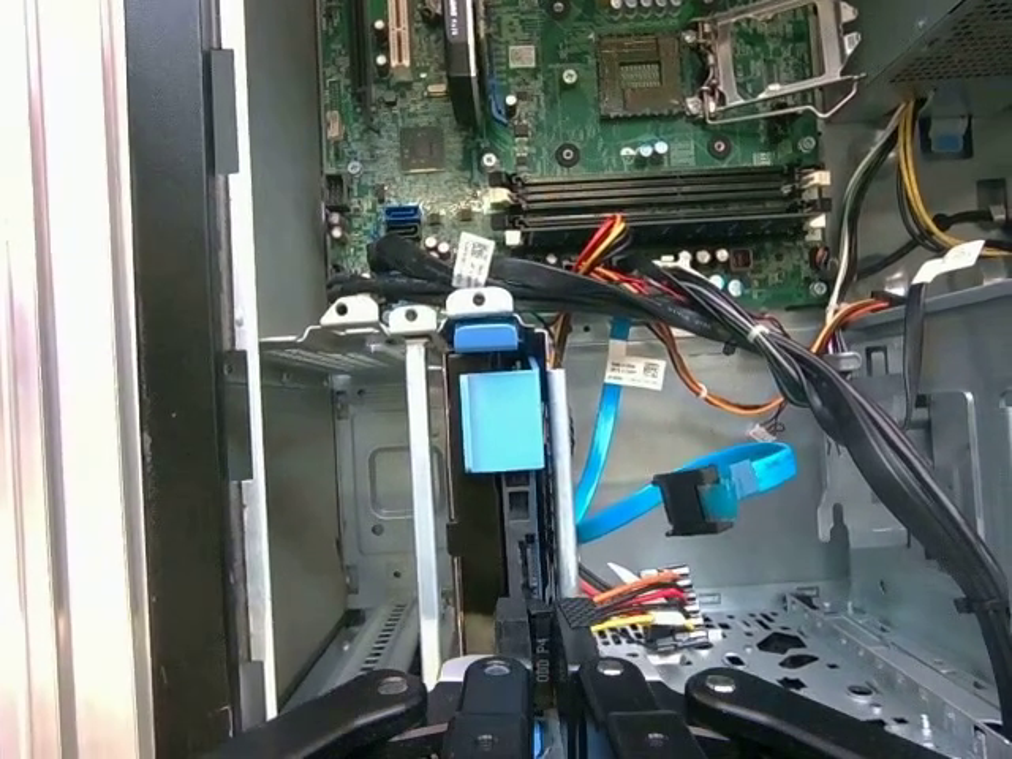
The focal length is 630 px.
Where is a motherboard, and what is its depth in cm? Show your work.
Position in the image: (511, 122)
Opposite edges: (324, 153), (819, 153)
Apparent size = 819 − 324 = 495 px
Real size ≈ 24.3 cm
Distance = focal length × real size / apparent size = 630 × 24.3 / 495 = 30.9 cm
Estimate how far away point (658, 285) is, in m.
0.253
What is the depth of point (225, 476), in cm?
14.9
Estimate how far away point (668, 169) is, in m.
0.307
